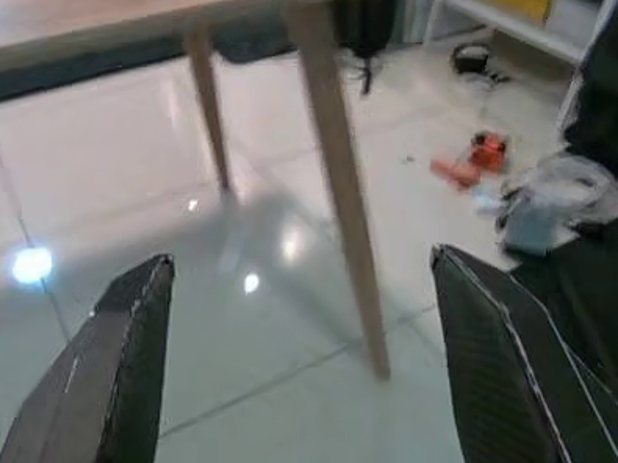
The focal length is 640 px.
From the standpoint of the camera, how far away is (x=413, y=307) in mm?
1147

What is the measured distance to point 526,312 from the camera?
85 mm

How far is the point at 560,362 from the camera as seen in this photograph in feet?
0.26

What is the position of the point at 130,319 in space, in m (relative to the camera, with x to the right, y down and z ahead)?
(-0.024, 0.012, 0.083)

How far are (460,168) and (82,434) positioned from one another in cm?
145.3

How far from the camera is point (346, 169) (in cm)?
79.6

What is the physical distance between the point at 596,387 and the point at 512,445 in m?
0.01

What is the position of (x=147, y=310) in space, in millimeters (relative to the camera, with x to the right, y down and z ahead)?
(-22, 11, 87)

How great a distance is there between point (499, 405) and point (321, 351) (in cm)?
99.2

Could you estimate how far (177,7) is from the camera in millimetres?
474

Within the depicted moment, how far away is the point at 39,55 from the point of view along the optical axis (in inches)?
16.91

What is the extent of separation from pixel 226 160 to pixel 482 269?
1.27 meters

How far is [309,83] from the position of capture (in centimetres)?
71.1

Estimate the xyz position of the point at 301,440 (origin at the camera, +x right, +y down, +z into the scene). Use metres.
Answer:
(-0.013, 0.298, 0.935)

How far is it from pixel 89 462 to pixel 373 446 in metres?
0.92

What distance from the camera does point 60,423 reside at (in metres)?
0.07

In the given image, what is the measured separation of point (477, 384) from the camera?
0.09 meters
